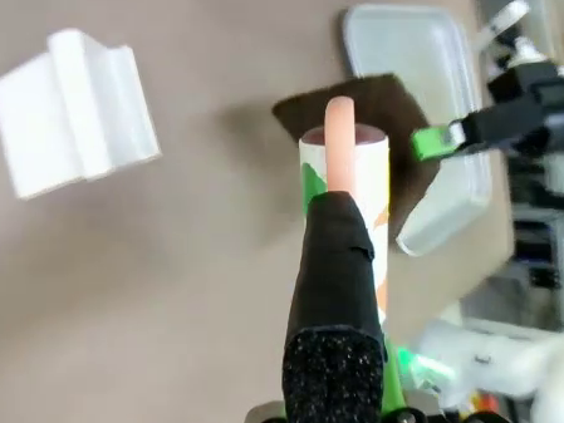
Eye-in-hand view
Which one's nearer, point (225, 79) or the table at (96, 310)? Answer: the table at (96, 310)
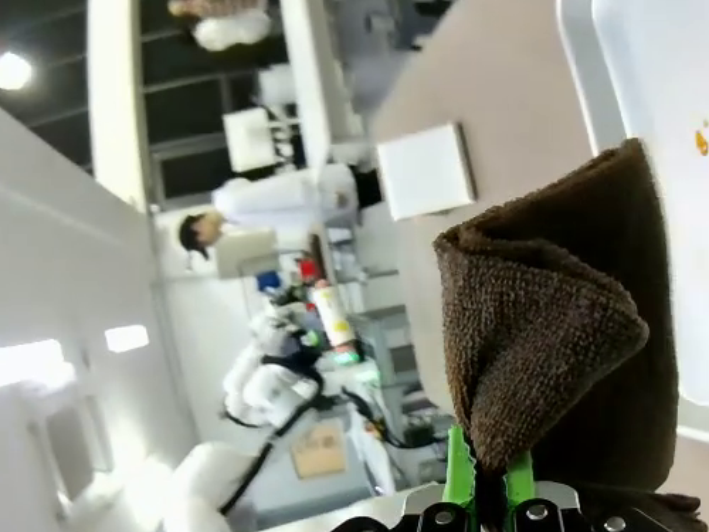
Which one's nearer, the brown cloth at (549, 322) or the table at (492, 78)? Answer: the brown cloth
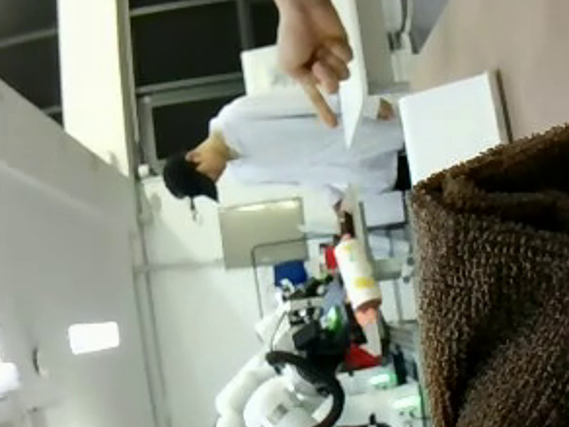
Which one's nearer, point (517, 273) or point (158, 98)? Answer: point (517, 273)
